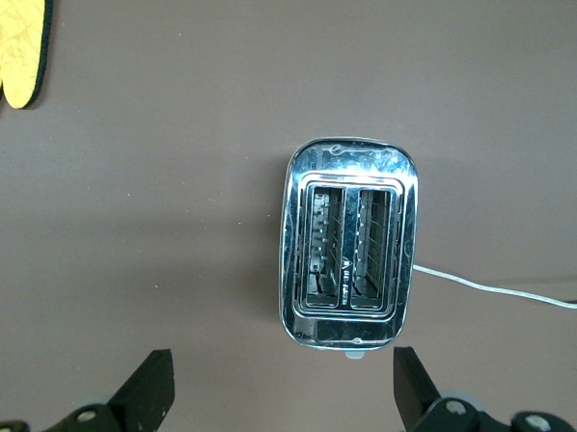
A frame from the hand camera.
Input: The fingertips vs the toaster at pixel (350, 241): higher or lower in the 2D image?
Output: Lower.
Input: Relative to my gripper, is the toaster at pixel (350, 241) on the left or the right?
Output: Right.
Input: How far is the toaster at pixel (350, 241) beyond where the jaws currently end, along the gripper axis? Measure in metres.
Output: 0.269m.
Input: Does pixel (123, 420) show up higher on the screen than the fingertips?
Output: No.
